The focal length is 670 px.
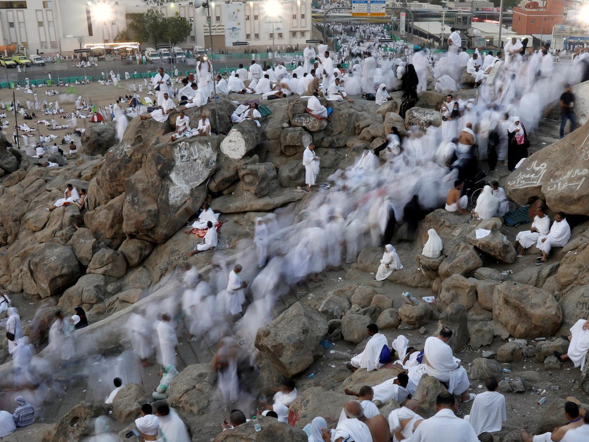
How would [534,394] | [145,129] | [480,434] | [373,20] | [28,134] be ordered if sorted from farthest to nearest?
1. [373,20]
2. [28,134]
3. [145,129]
4. [534,394]
5. [480,434]

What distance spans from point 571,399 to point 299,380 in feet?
13.8

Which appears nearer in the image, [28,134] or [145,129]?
[145,129]

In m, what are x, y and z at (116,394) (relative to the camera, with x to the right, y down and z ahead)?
(-2.68, 2.60, 9.84)

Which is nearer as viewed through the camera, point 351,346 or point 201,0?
point 351,346

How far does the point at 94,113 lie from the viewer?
37.7 metres

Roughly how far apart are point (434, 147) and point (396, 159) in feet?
2.63

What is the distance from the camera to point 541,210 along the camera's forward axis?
1139cm

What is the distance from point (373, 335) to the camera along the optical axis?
876cm

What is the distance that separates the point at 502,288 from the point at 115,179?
9772mm

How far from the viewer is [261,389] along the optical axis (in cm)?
973

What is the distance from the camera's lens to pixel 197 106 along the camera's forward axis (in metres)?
16.2

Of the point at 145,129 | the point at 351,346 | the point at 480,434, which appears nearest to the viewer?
the point at 480,434

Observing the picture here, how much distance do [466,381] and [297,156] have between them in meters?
9.08

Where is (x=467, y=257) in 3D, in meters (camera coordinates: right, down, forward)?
(2.76, 0.59, 10.64)

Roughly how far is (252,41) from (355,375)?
51021 millimetres

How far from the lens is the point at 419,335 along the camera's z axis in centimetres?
964

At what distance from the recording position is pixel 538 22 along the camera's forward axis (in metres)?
34.3

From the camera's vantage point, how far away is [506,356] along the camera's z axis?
8687mm

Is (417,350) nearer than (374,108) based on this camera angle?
Yes

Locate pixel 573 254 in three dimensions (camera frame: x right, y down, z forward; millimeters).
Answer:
(4172, 507, 9995)

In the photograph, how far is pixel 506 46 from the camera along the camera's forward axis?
59.3ft

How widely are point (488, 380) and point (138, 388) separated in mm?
5119
